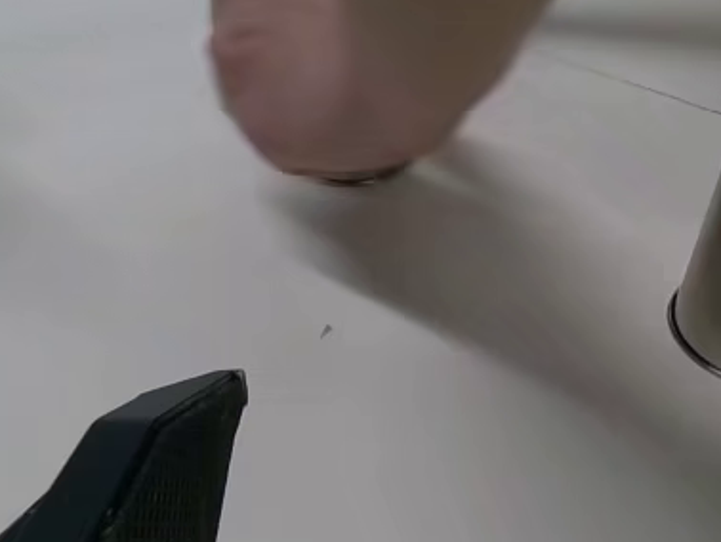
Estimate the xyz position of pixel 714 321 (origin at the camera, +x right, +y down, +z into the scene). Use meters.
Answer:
(0.108, 0.015, 0.221)

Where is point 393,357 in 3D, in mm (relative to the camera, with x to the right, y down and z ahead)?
(11, 28, 239)

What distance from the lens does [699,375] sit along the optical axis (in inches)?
8.84

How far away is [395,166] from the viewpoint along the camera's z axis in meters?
0.316

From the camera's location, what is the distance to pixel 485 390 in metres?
0.225

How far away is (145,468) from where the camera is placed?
0.071 m

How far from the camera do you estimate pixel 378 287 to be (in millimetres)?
267

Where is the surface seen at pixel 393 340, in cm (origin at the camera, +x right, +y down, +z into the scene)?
(1.1, 2.3, 24.5)

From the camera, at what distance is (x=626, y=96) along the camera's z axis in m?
0.357

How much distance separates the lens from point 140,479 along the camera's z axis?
69 millimetres

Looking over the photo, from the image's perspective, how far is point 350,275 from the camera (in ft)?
0.894

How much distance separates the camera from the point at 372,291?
26.5 cm
